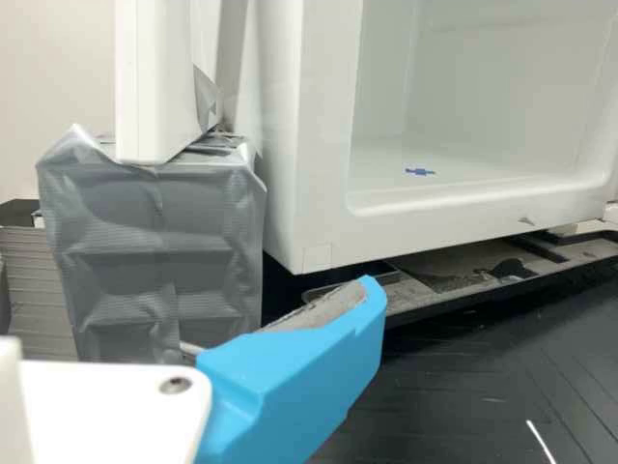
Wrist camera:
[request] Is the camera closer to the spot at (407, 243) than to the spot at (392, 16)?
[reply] yes
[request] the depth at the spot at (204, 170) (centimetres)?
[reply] approximately 18.0 cm
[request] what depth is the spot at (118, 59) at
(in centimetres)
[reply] approximately 16.7 cm
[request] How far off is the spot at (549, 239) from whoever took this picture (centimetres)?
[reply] approximately 36.7 cm
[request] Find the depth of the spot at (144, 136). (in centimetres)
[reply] approximately 16.9 cm
